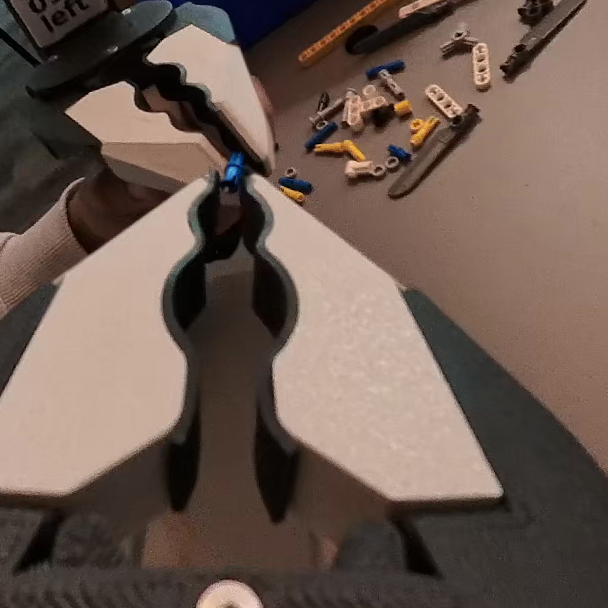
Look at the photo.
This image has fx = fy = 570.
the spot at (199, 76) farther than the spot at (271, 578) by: 126 millimetres
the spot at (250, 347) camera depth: 315 millimetres
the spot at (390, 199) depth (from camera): 310 millimetres
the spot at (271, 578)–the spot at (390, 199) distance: 271 millimetres
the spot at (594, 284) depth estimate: 247 millimetres
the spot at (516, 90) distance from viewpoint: 300 millimetres
